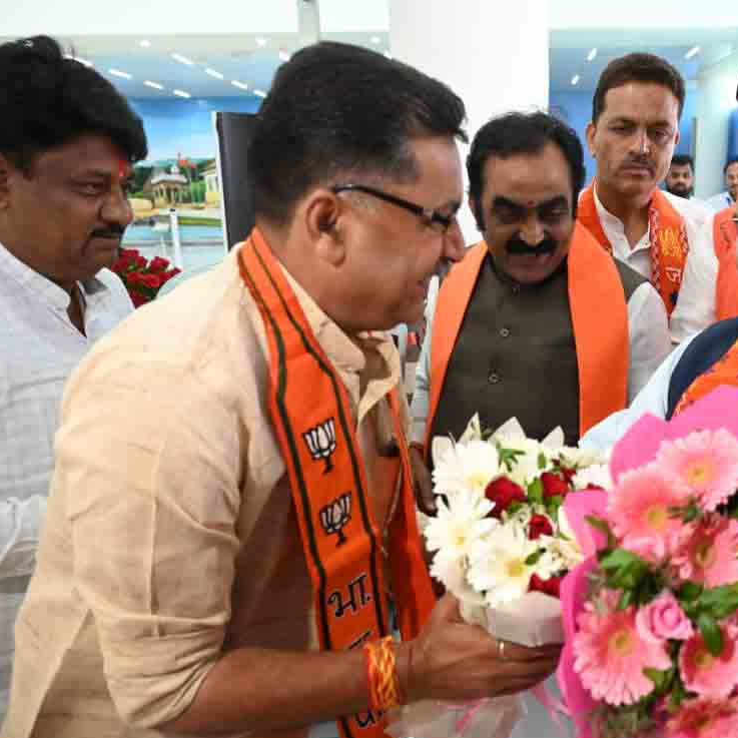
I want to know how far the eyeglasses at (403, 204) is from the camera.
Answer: 88.5 centimetres
